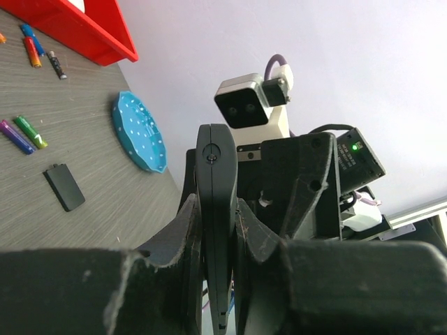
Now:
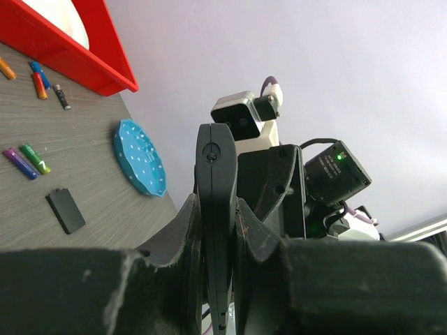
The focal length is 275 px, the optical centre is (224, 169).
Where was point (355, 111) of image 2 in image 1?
[363, 89]
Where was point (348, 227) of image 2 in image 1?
[353, 214]
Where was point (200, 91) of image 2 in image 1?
[203, 63]
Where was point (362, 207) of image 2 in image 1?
[365, 188]
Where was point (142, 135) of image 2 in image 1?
[141, 108]
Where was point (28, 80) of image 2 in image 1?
[20, 45]
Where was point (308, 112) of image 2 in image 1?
[314, 88]
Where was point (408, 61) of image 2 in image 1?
[424, 37]
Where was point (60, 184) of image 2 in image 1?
[58, 159]
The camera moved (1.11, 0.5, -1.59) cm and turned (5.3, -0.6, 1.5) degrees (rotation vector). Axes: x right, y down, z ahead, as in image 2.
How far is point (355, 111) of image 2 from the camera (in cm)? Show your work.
Match in image 1: (363, 89)
Lens distortion: small
Without the rotation = (363, 89) rotated by (-5.3, 0.6, -1.5) degrees = (362, 112)
Parallax in x = 362 - 355 = 7 px, too small to triangulate
Estimated depth ≈ 75.5 cm
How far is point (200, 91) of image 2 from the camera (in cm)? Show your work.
Match in image 1: (203, 63)
Lens distortion: small
Without the rotation = (203, 63) rotated by (-5.3, 0.6, -1.5) degrees = (204, 92)
Parallax in x = 204 - 200 = 4 px, too small to triangulate
Estimated depth ≈ 75.3 cm
